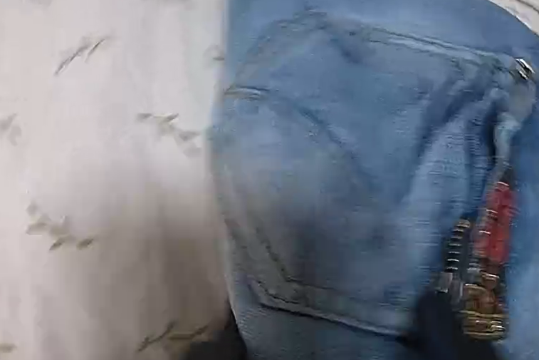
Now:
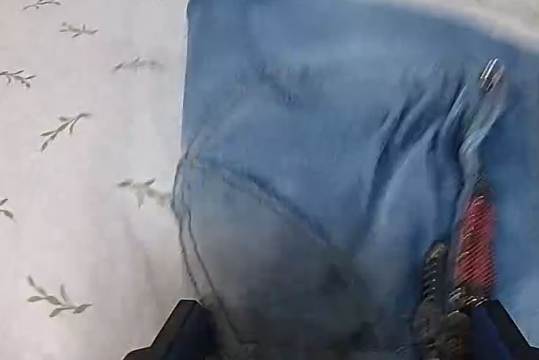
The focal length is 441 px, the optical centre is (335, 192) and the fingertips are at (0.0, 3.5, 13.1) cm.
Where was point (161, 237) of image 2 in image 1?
[178, 176]
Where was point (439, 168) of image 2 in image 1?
[474, 146]
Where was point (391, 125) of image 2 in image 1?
[434, 95]
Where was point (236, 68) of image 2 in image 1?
[290, 10]
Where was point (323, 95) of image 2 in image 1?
[373, 52]
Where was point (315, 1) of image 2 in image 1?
out of view
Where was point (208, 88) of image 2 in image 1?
[260, 24]
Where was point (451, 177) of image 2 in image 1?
[484, 157]
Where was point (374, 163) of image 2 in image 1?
[417, 129]
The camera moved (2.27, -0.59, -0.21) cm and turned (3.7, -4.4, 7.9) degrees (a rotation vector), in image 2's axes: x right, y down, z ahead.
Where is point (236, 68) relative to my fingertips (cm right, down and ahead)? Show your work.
In image 1: (290, 10)
Lens distortion: large, but it has little effect on this depth
Corrected for the turn = (290, 10) rotated by (-3.7, 4.4, -7.9) degrees = (303, 49)
Disparity in x = 303 - 236 = 67 px
Pixels from centre = 303 - 335 = -32 px
Depth = (focal length · move right - pixels from centre · move ahead) / disparity = (441 · 2.27 - (-32) · (-0.21)) / 67 = (1001.07 - 6.72) / 67 = 994.35 / 67 = 14.8 cm
Right of the camera ≈ -3.5 cm
Down from the camera ≈ -4.4 cm
Offset = (right, down, depth) - fingertips = (-3.5, -4.4, 14.8) - (0.0, 3.5, 13.1) = (-3.5, -7.9, 1.7) cm
Between the fingers? no
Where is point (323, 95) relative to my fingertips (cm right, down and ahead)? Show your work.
In image 1: (373, 52)
Lens distortion: small
Corrected for the turn = (373, 52) rotated by (-3.7, 4.4, -7.9) degrees = (389, 76)
Disparity in x = 389 - 323 = 66 px
Pixels from centre = 389 - 335 = 54 px
Depth = (focal length · move right - pixels from centre · move ahead) / disparity = (441 · 2.27 - 54 · (-0.21)) / 66 = (1001.07 - (-11.34)) / 66 = 1012.41 / 66 = 15.3 cm
Right of the camera = (x - centre x) · depth / focal length = (323 - 335) · 15.3 / 441 = -0.4 cm
Down from the camera = (y - centre y) · depth / focal length = (95 - 192) · 15.3 / 441 = -3.4 cm
Offset = (right, down, depth) - fingertips = (-0.4, -3.4, 15.3) - (0.0, 3.5, 13.1) = (-0.4, -6.9, 2.2) cm
Between the fingers? no
